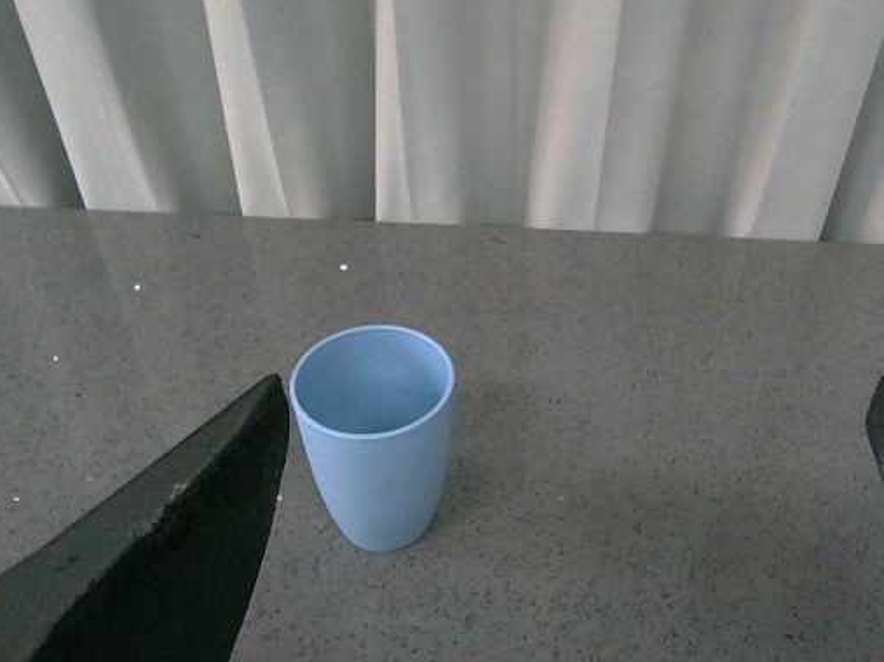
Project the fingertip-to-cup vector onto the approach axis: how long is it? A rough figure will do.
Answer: about 22 cm
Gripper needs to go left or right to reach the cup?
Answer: left
